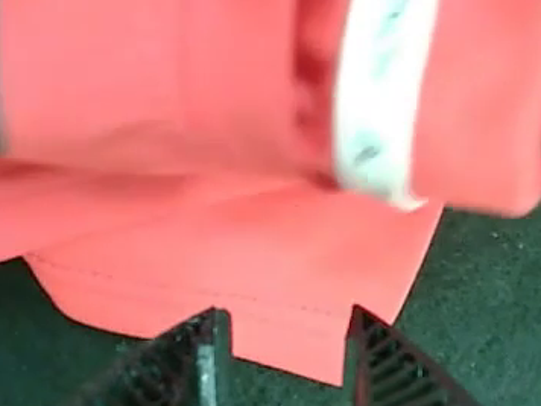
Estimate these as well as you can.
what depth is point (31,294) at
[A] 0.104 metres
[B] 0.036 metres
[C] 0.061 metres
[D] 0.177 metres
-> D
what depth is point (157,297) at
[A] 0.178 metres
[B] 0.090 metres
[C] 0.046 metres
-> A
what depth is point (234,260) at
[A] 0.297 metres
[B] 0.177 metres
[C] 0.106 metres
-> B
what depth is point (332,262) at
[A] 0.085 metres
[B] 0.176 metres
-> B
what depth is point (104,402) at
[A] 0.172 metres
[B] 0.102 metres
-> B
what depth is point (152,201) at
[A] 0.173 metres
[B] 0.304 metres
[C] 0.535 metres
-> A
